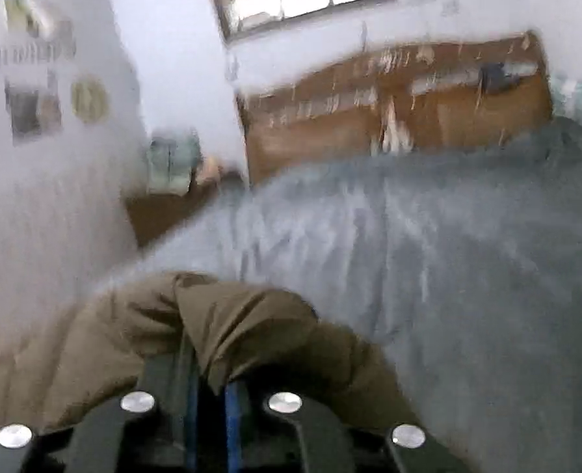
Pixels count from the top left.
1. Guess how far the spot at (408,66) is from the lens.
1.924 meters
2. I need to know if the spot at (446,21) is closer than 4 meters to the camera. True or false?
true
